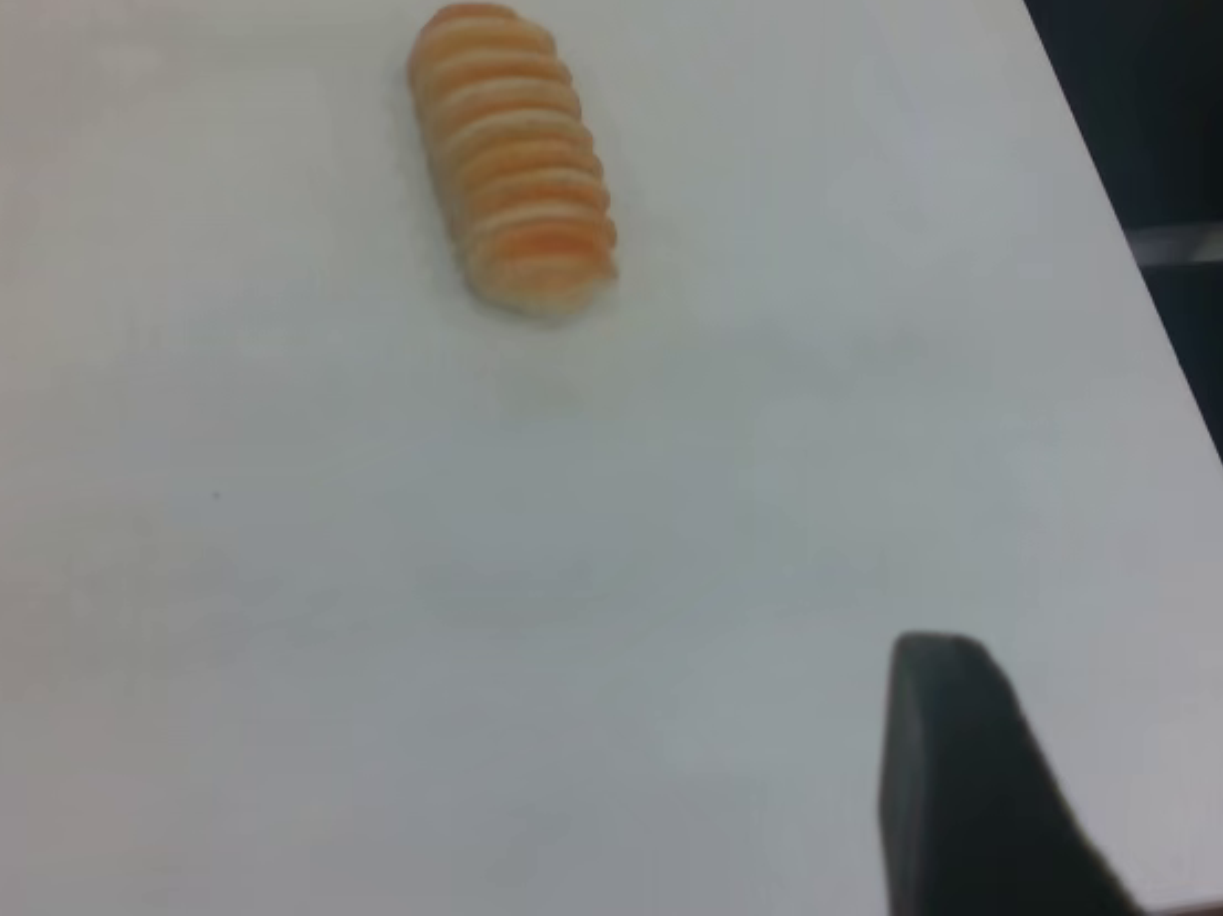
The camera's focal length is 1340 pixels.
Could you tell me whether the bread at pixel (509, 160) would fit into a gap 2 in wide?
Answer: no
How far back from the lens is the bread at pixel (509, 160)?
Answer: I'd estimate 49.8 cm.
